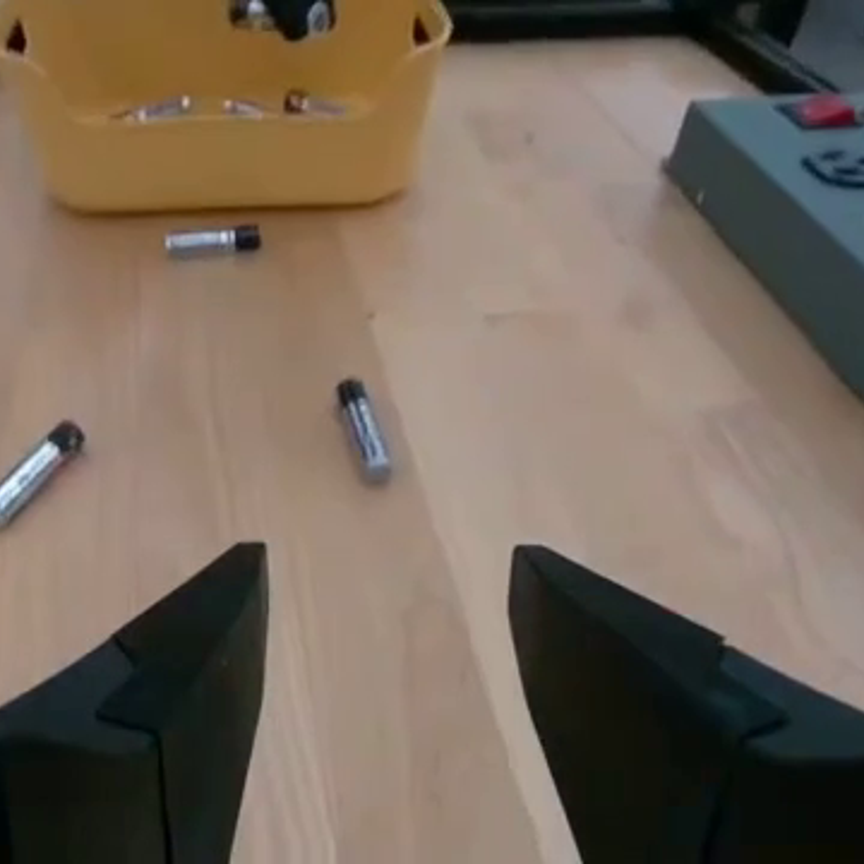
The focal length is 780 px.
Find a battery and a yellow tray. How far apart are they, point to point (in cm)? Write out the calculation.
Battery: pixel (58, 447), depth: about 25.7 cm
Yellow tray: pixel (94, 58), depth: about 41.9 cm
Difference across the image: about 21.2 cm
Depth difference = 41.9 - 25.7 = 16.2 cm
Distance = sqrt(difference across the image^2 + depth difference^2) = sqrt(21.2^2 + 16.2^2) = 26.7 cm
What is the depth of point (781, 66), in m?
0.478
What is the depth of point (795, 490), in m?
0.260
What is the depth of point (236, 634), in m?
0.078
